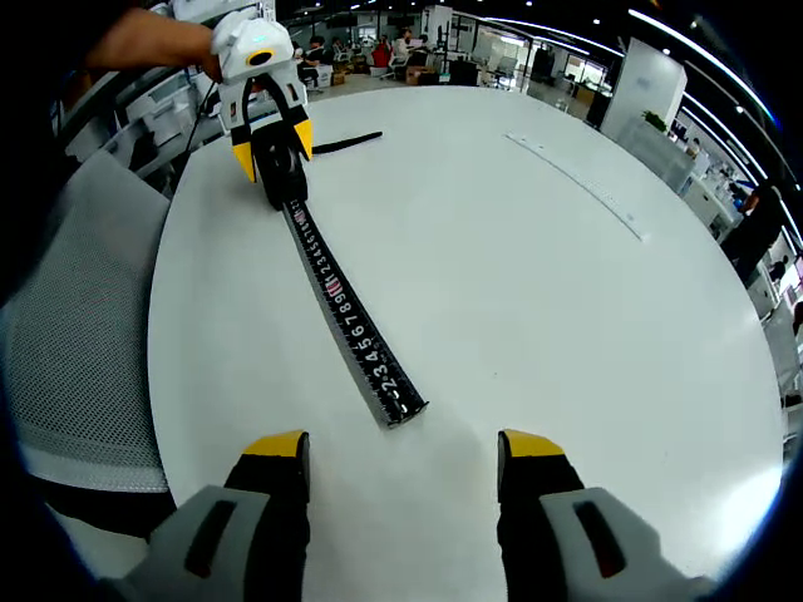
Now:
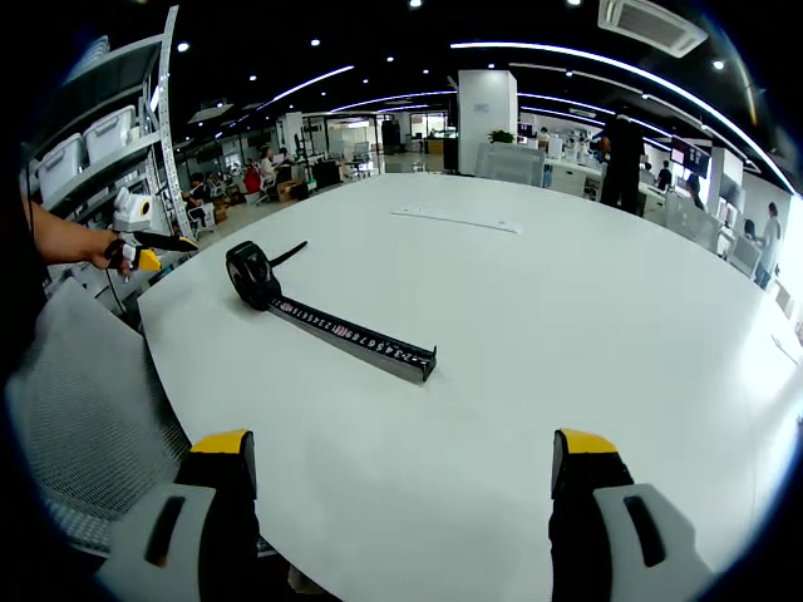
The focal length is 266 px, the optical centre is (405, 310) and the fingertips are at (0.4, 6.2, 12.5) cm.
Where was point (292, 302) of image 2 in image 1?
[307, 214]
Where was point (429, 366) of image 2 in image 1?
[413, 417]
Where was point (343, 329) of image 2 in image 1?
[338, 285]
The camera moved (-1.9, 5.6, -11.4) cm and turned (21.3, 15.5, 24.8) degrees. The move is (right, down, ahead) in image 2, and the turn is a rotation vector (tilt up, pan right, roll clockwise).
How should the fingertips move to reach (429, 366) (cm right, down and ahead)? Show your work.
Match in image 1: (413, 417)
Lens distortion: small
With the camera's turn undone = (413, 417) rotated by (-21.3, -15.5, -24.8) degrees = (416, 556)
Disparity in y = 556 - 366 = 190 px
Pixels from centre = 556 - 310 = 246 px
Depth = (focal length * move down - pixels from centre * move ahead) / disparity = (266 * 5.6 - 246 * (-11.4)) / 190 = (1489.6 - (-2804.4)) / 190 = 4294 / 190 = 22.6 cm
Right of the camera: about 2.1 cm
Down from the camera: about 4.9 cm
From the fingertips = (right, down, depth) - fingertips = (2.1, 4.9, 22.6) - (0.4, 6.2, 12.5) = (1.7, -1.3, 10.1) cm
Between the fingers? no
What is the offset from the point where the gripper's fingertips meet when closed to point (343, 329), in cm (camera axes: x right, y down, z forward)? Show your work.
Match in image 1: (338, 285)
Lens distortion: small
With the camera's turn undone = (338, 285) rotated by (-21.3, -15.5, -24.8) degrees = (267, 441)
Disparity in y = 441 - 329 = 112 px
Pixels from centre = 441 - 310 = 131 px
Depth = (focal length * move down - pixels from centre * move ahead) / disparity = (266 * 5.6 - 131 * (-11.4)) / 112 = (1489.6 - (-1493.4)) / 112 = 2983 / 112 = 26.6 cm
Right of the camera: about -6.4 cm
Down from the camera: about 1.9 cm
From the fingertips = (right, down, depth) - fingertips = (-6.4, 1.9, 26.6) - (0.4, 6.2, 12.5) = (-6.8, -4.3, 14.1) cm
Between the fingers? no
